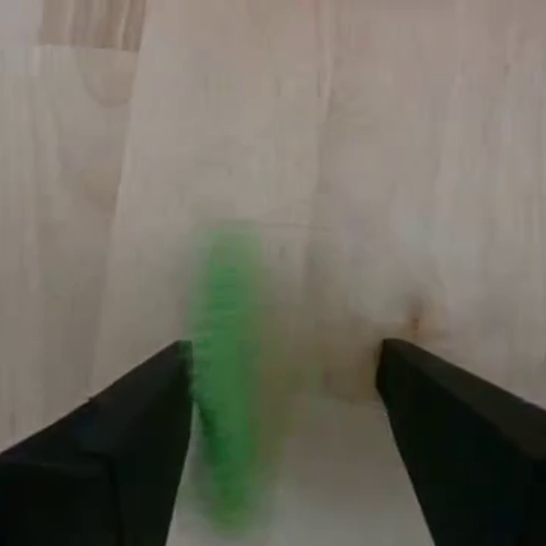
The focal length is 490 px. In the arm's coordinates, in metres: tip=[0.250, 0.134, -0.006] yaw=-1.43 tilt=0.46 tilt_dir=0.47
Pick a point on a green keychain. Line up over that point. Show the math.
Green keychain: at (229, 328)
Spot straight below the gripper: (288, 361)
Gap right in the picture ~ -0.012 m
Gap up in the picture ~ 0.008 m
Picture right, in the arm's axes = (cos(yaw), sin(yaw)) = (cos(-1.43), sin(-1.43)) = (0.140, -0.990)
Picture up, in the arm's axes = (-sin(yaw), cos(yaw)) = (0.990, 0.140)
Move = gap right * picture right + gap up * picture up = -0.012 * (0.140, -0.990) + 0.008 * (0.990, 0.140) = (0.006, 0.013) m
Goal = tip + move = (0.250, 0.134) + (0.006, 0.013) = (0.256, 0.147) m
Distance to move = sqrt(0.006**2 + 0.013**2) = 0.014 m
Lined up before moving (within 0.02 m)? 0.014 < 0.02, so yes
